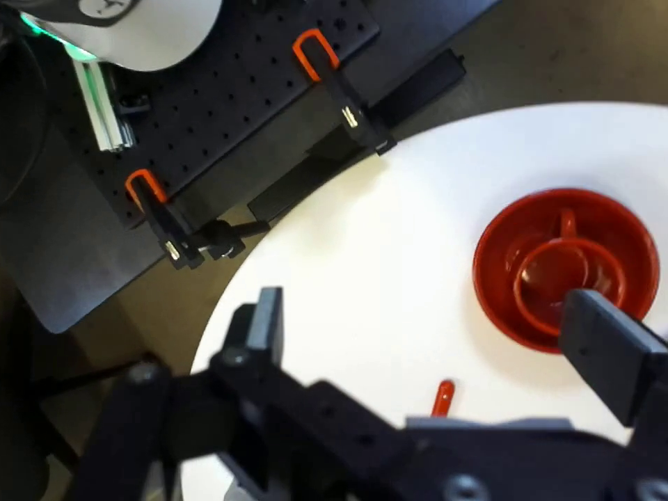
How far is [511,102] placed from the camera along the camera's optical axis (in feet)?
4.02

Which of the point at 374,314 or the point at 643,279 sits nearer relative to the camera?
the point at 643,279

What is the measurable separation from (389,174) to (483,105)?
2.596ft

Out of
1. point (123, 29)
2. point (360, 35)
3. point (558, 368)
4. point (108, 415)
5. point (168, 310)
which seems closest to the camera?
point (108, 415)

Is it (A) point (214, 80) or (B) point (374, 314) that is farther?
(B) point (374, 314)

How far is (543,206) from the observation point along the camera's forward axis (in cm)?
47.6

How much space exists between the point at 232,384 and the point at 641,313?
42.2 cm

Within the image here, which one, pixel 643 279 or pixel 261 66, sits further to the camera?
pixel 261 66

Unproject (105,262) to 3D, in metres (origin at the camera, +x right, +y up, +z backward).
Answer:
(-0.245, -0.013, -0.543)

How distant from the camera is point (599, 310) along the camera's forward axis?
0.14m

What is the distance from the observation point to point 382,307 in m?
0.58

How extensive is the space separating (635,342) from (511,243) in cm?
37.7

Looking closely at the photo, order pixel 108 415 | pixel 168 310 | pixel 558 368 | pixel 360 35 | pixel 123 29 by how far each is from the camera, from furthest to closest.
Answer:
pixel 168 310
pixel 558 368
pixel 360 35
pixel 123 29
pixel 108 415

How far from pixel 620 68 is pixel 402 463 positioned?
133.8cm

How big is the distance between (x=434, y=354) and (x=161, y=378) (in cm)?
50.1

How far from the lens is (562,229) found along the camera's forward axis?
0.47m

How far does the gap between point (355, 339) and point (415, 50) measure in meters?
0.32

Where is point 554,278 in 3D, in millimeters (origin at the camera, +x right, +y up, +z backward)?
(202, -26, -472)

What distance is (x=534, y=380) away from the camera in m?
0.55

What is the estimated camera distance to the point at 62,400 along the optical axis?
1676mm

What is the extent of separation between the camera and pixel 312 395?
0.311ft

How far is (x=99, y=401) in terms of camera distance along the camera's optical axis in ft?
5.43

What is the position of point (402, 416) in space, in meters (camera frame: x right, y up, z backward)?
(0.080, -0.193, -0.595)
